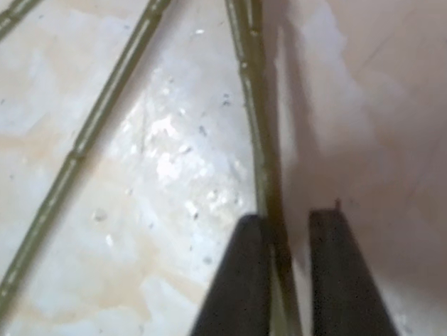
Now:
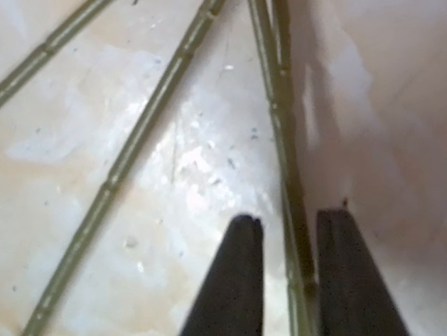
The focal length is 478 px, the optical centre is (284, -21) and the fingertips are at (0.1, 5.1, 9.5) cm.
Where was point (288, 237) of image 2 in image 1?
[260, 206]
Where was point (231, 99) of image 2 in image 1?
[202, 64]
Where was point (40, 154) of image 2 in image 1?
[4, 126]
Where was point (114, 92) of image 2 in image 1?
[82, 59]
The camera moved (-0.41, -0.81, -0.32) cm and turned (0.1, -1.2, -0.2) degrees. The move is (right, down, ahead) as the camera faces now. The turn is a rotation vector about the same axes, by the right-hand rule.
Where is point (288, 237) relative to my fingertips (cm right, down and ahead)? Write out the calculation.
Same point in image 1: (260, 206)
Lens distortion: small
Corrected for the turn = (260, 206) rotated by (-0.1, 1.2, 0.2) degrees = (269, 207)
Parallax in y = 207 − 237 = -30 px
Pixels from centre = 207 − (-21) = 228 px
Depth = (focal length × move down − pixels from centre × move ahead) / parallax = (478 × (-0.81) − 228 × (-0.32)) / (-30) = (-387.18 − (-72.96)) / (-30) = -314.22 / (-30) = 10.5 cm
Right of the camera ≈ 0.1 cm
Down from the camera ≈ 5.3 cm
Offset = (right, down, depth) − fingertips = (0.1, 5.3, 10.5) − (0.1, 5.1, 9.5) = (0.0, 0.2, 1.0) cm
If I closed now, would that point be between the fingertips? maybe
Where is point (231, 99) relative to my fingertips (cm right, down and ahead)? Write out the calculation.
Same point in image 1: (202, 64)
Lens distortion: small
Corrected for the turn = (202, 64) rotated by (-0.1, 1.2, 0.2) degrees = (212, 64)
Parallax in y = 64 − 99 = -35 px
Pixels from centre = 64 − (-21) = 85 px
Depth = (focal length × move down − pixels from centre × move ahead) / parallax = (478 × (-0.81) − 85 × (-0.32)) / (-35) = (-387.18 − (-27.2)) / (-35) = -359.98 / (-35) = 10.3 cm
Right of the camera ≈ -1.2 cm
Down from the camera ≈ 2.4 cm
Offset = (right, down, depth) − fingertips = (-1.2, 2.4, 10.3) − (0.1, 5.1, 9.5) = (-1.3, -2.7, 0.8) cm
If I closed now, would that point be between the fingertips? no
